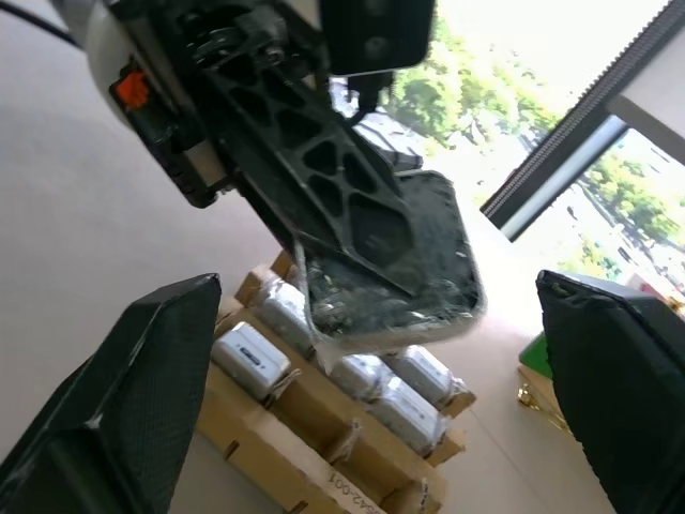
Going straight from the surface at (250, 412) to the surface at (148, 350) covers 6.5 inches.
The distance from the camera to the surface at (354, 289) comes out to 3.8 inches.
From where the picture was taken, the surface at (250, 412) is about 8.5 inches away.
